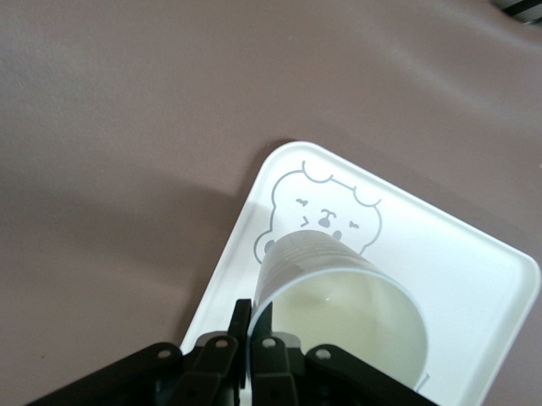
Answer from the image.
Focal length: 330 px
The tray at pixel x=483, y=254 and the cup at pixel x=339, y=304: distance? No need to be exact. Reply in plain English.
Just about 8 inches.

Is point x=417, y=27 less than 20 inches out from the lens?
Yes.

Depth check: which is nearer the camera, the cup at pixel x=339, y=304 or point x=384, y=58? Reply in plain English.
The cup at pixel x=339, y=304.

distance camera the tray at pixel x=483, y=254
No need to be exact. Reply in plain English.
12 inches.

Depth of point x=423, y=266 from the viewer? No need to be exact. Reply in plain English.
Around 12 inches.

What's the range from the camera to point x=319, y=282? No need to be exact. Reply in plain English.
Maybe 8 inches.

